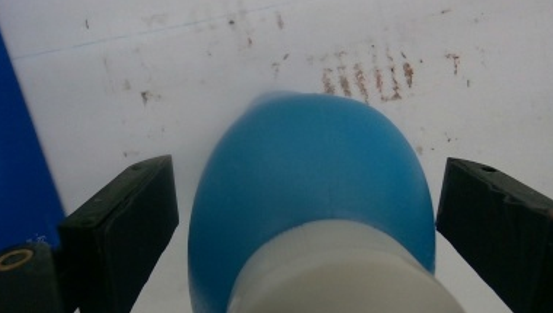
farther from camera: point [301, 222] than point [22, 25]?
no
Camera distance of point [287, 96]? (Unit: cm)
22 cm
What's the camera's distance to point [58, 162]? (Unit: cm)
22 cm
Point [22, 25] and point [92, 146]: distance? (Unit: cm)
9 cm
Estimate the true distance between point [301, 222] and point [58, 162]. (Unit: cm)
22 cm
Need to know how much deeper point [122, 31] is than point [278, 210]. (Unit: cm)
14 cm
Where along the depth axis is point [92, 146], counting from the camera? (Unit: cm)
22 cm
